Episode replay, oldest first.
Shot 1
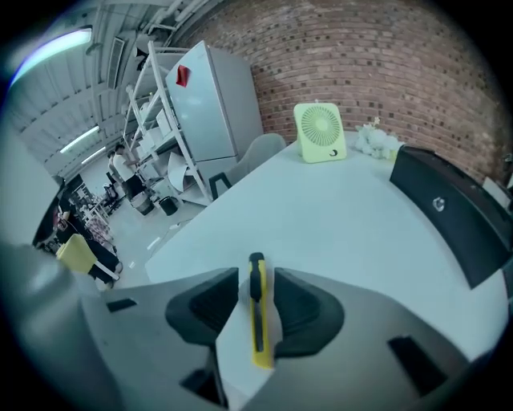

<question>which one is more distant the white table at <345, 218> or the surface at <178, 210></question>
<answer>surface at <178, 210></answer>
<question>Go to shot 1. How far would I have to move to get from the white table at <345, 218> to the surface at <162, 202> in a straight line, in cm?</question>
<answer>224.8</answer>
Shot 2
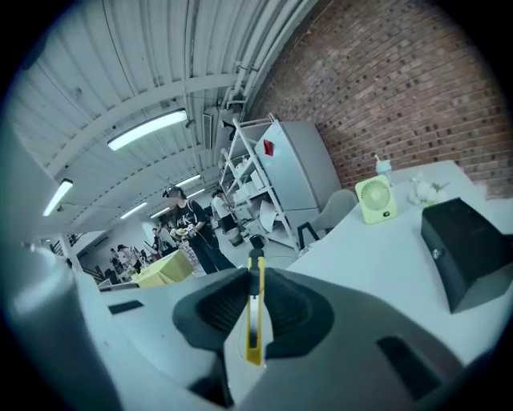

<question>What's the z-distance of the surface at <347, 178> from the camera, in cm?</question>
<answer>116.8</answer>
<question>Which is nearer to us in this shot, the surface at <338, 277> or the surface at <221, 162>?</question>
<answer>surface at <338, 277></answer>
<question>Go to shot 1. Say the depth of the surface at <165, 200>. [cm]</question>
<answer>168.8</answer>
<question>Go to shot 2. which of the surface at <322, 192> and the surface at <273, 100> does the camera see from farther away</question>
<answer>surface at <273, 100></answer>
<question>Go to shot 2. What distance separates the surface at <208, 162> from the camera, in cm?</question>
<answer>421.1</answer>
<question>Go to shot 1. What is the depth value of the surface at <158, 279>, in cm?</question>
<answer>12.3</answer>
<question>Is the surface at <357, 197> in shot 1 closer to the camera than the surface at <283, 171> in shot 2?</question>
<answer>Yes.</answer>
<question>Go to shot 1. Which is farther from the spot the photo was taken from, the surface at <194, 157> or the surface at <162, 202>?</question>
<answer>surface at <162, 202></answer>
